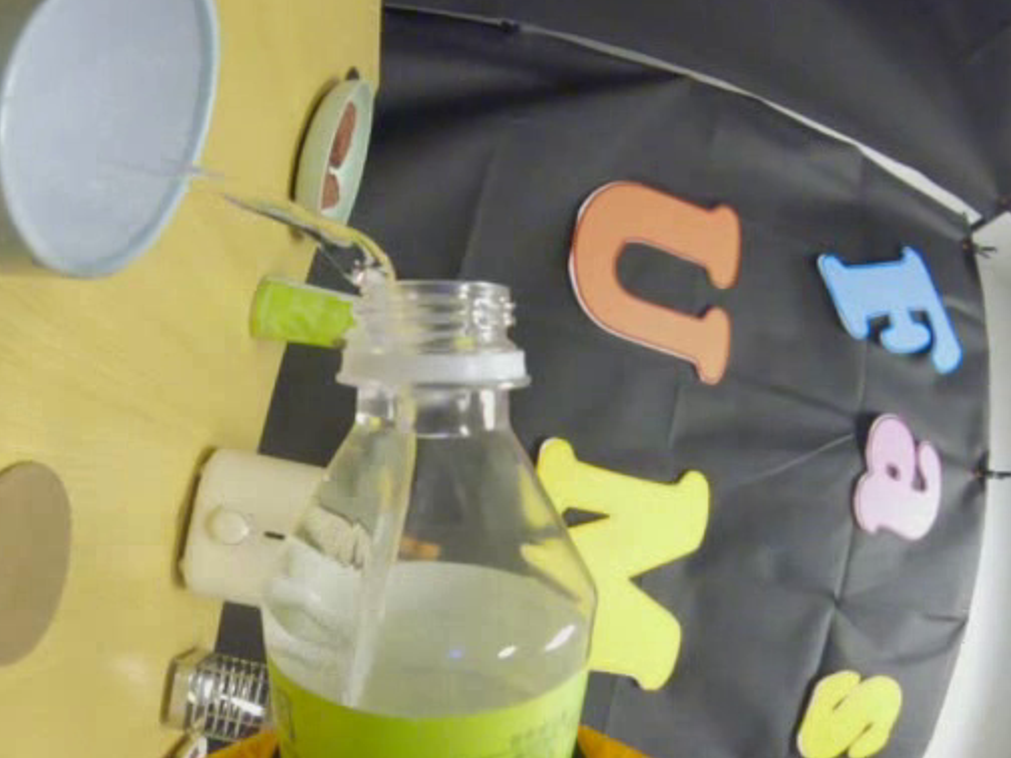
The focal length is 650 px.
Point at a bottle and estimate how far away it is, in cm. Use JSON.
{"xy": [430, 592], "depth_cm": 9.8}
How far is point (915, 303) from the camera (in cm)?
95.5
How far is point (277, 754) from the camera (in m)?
0.127
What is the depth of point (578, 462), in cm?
86.1
